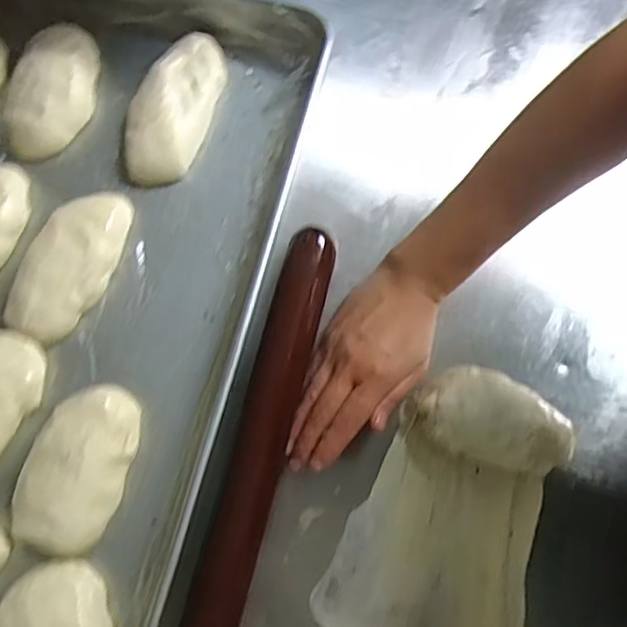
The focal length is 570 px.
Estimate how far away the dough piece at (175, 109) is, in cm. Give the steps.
Endpoints: (208, 34), (136, 185)
True span ≈ 14.3 cm
Span in the image = √((208 - 136)² + (185 - 34)²) = 167 px
Depth = focal length · true span / span in the image = 570 · 14.3 / 167 = 48.8 cm
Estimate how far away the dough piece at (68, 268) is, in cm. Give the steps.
Endpoints: (113, 192), (41, 343)
True span ≈ 13.6 cm
Span in the image = √((113 - 41)² + (343 - 192)²) = 167 px
Depth = focal length · true span / span in the image = 570 · 13.6 / 167 = 46.4 cm
